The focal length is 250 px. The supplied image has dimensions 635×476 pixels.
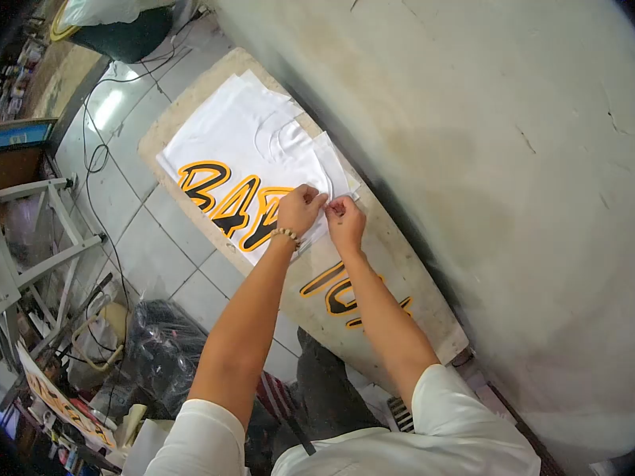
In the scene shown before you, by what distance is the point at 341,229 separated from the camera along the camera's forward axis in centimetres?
48.1

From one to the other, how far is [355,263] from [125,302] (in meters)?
1.199

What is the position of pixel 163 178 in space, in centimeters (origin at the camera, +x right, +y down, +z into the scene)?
(-38.1, -14.5, 50.3)

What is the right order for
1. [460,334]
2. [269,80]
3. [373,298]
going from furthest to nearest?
1. [460,334]
2. [269,80]
3. [373,298]

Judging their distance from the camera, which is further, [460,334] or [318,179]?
[460,334]

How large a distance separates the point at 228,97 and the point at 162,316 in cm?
89.9

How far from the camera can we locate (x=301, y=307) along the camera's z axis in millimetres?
633

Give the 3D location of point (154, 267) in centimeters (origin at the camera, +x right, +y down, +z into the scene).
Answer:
(-74.3, 13.4, 92.9)

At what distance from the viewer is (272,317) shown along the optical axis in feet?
1.146

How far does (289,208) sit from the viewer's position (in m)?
0.466

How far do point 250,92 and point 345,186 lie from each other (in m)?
0.316

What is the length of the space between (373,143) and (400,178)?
0.095m

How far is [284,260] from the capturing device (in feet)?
1.307

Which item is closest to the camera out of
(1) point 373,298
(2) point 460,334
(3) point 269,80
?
(1) point 373,298

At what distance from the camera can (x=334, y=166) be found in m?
0.546

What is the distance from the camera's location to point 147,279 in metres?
0.930

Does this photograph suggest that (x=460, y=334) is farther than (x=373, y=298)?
Yes

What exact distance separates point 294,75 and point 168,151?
0.392 meters

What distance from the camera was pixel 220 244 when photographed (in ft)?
1.860

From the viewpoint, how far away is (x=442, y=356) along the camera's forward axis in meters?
0.746

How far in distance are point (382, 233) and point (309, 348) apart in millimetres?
391

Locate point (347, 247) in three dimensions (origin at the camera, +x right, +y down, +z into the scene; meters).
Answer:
(0.057, 0.019, 0.471)
